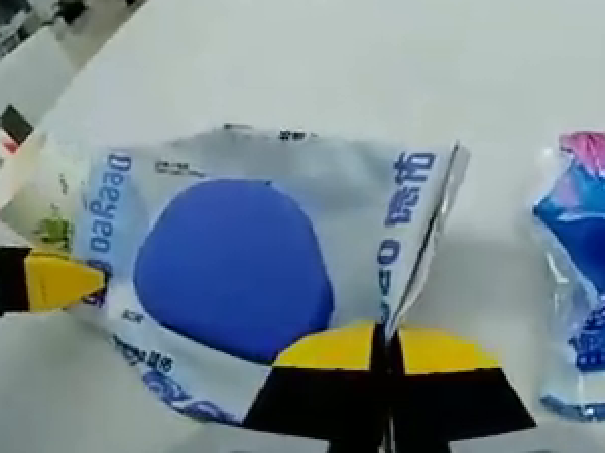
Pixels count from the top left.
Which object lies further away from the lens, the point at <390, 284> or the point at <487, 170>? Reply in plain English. For the point at <390, 284> versus the point at <487, 170>, the deeper object is the point at <487, 170>.
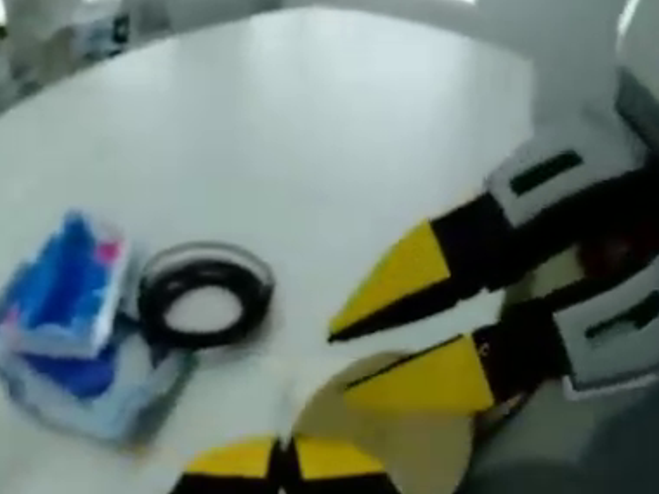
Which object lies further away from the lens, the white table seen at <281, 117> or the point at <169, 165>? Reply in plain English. For the white table seen at <281, 117> versus the point at <169, 165>, the deeper object is the white table seen at <281, 117>.
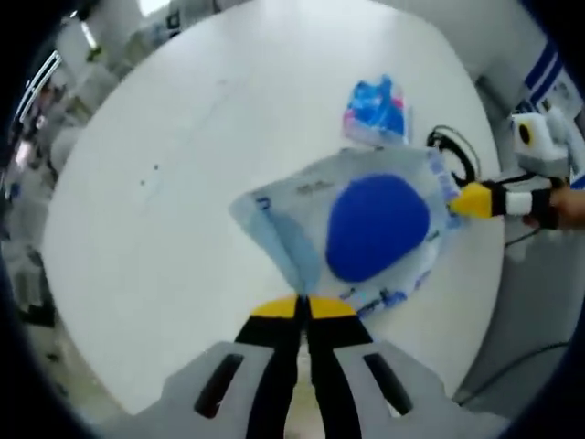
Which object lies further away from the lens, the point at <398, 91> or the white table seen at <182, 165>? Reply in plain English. For the point at <398, 91> versus the white table seen at <182, 165>, the deeper object is the point at <398, 91>.
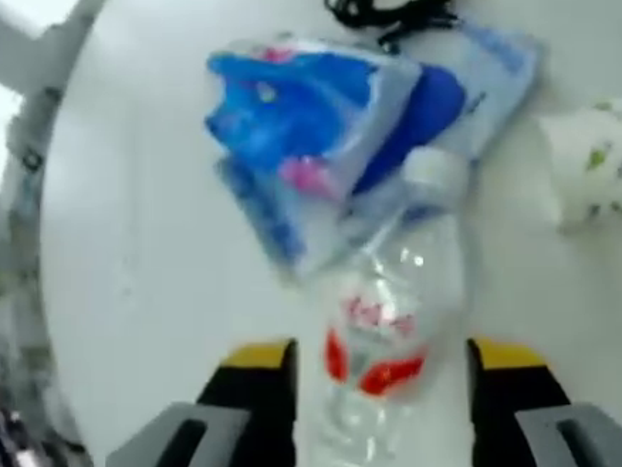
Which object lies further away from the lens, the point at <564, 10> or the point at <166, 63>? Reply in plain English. For the point at <564, 10> versus the point at <166, 63>, the deeper object is the point at <166, 63>.
